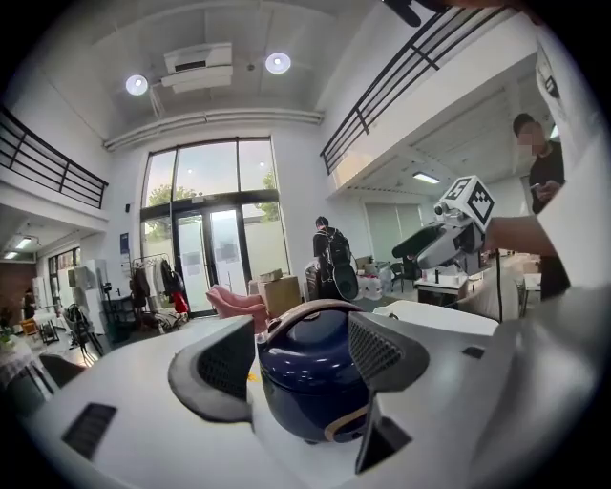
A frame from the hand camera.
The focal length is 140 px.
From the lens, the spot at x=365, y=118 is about 2.1 m away.
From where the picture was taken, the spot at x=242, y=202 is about 3.2 m away.
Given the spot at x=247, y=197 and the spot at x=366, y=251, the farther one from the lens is the spot at x=366, y=251.
